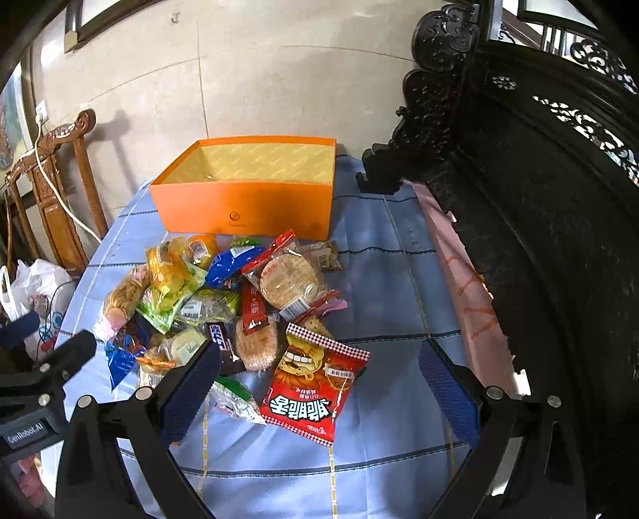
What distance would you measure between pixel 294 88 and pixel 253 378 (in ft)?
1.819

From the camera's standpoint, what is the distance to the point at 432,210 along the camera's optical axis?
20.13 inches

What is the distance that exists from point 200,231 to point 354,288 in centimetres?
30.6

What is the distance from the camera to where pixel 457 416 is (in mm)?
66

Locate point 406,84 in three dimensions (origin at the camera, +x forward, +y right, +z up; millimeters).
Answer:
(361, 164, 361)

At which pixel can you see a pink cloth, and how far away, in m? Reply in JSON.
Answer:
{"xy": [459, 272], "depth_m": 0.412}

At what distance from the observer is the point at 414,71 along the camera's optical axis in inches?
13.31

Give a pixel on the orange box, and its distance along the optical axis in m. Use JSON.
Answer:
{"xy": [244, 204], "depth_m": 0.380}

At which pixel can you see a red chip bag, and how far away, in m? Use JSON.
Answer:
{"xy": [316, 383], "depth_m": 0.242}

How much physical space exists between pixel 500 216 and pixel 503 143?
0.138 m

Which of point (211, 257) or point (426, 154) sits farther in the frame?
point (426, 154)

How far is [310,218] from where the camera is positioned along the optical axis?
39.9cm

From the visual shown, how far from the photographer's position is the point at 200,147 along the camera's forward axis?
49.2cm

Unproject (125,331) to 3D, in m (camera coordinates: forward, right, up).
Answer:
(0.239, -0.259, -0.082)

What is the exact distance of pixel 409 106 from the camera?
400 mm

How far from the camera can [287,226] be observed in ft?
1.362

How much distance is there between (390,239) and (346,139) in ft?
0.929

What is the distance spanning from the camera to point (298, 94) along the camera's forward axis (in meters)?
0.445

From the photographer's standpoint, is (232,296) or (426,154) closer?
(232,296)

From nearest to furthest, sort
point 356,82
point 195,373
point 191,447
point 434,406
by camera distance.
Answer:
point 195,373, point 191,447, point 434,406, point 356,82
